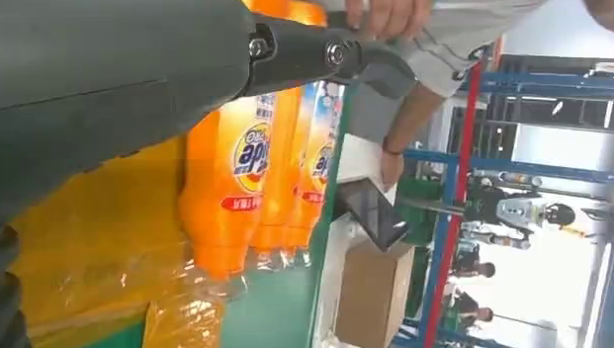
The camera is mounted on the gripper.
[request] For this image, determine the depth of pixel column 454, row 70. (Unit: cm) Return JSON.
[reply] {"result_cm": 87.2}
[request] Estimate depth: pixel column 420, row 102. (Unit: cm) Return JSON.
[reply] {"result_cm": 93.7}
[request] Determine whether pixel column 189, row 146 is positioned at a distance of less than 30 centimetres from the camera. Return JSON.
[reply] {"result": false}
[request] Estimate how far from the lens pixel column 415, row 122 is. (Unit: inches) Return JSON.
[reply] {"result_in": 38.5}
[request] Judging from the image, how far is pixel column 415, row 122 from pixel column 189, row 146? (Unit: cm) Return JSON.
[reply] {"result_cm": 70.7}
